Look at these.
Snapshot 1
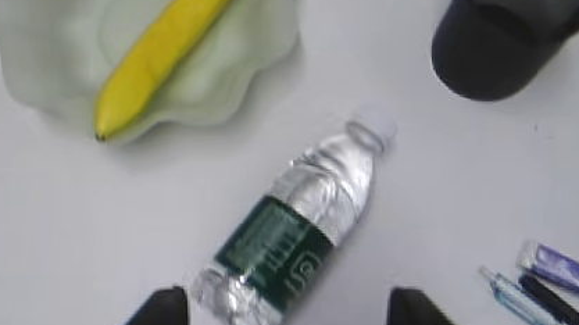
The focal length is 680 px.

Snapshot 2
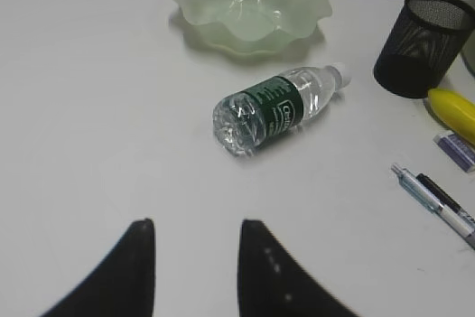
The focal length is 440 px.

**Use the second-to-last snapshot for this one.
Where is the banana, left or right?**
left

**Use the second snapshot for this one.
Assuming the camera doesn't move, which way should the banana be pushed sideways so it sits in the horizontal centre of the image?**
left

